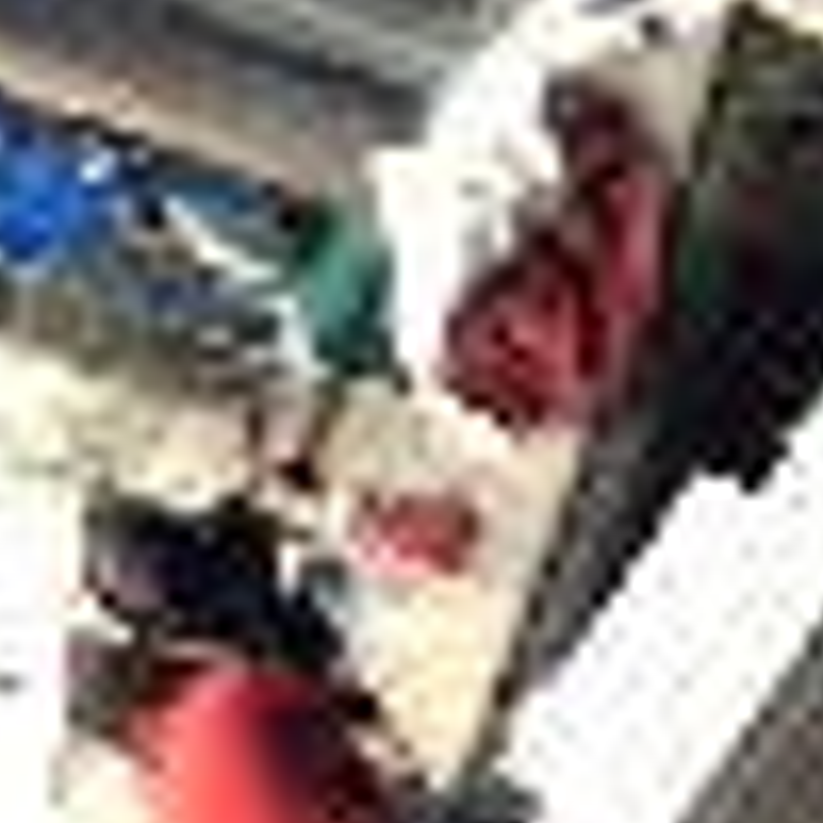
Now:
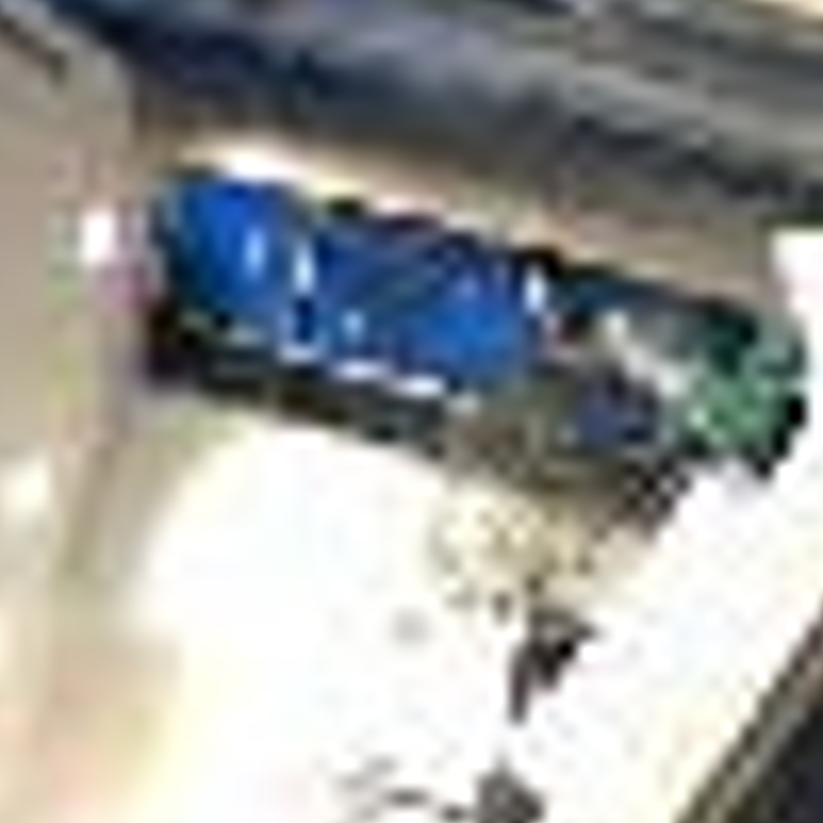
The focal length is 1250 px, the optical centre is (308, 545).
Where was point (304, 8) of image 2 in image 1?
out of view
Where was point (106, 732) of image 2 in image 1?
out of view
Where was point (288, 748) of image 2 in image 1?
out of view
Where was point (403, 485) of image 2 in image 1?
out of view
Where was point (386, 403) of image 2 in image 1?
out of view
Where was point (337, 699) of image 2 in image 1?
out of view
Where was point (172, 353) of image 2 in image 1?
out of view
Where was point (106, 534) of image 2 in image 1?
out of view
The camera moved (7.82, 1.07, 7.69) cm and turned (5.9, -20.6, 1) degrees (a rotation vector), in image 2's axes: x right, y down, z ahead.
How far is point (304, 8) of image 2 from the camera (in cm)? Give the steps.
Same point in image 1: out of view, so can't triangulate
Depth by eye ≈ 510.3 cm
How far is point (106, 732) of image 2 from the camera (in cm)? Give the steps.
Same point in image 1: out of view, so can't triangulate
Depth by eye ≈ 658.3 cm
